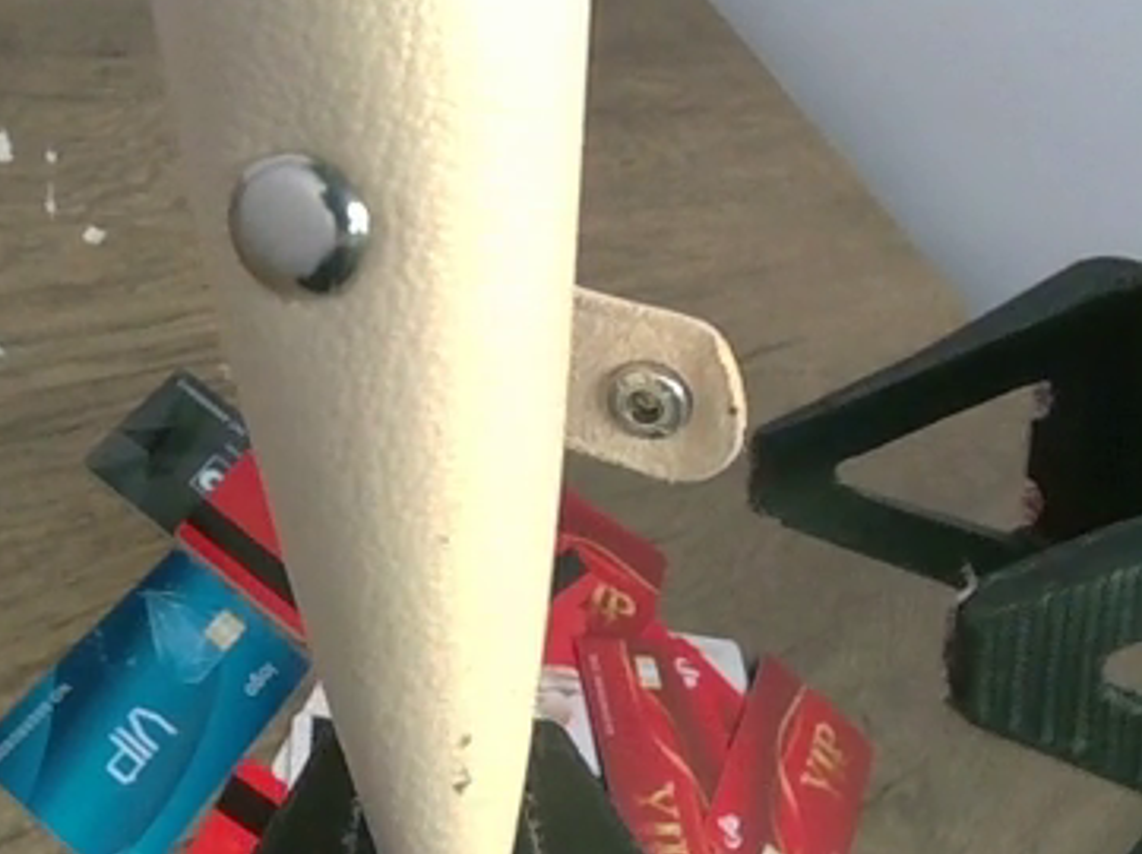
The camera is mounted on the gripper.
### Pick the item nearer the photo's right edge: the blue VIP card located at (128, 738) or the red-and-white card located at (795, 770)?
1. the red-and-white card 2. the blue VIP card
1

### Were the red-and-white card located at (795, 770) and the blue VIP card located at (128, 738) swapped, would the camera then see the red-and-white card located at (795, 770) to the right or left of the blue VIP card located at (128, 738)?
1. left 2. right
1

